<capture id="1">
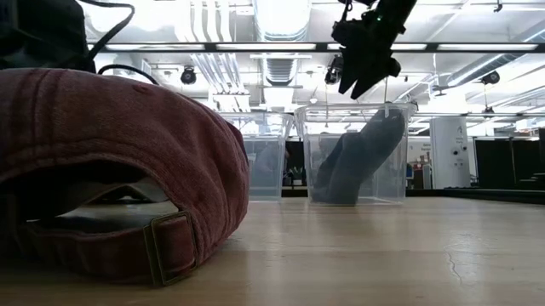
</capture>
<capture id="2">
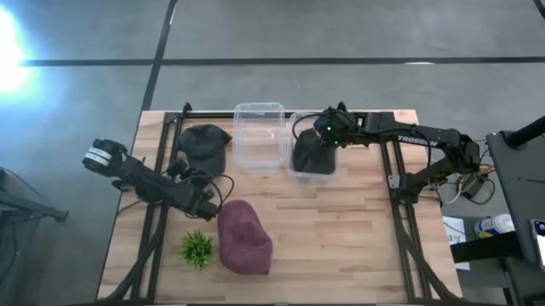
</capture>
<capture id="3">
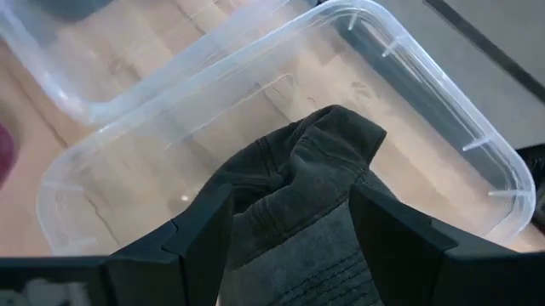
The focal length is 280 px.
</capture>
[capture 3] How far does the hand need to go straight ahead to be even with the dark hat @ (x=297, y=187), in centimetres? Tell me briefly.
8 centimetres in the pointing direction.
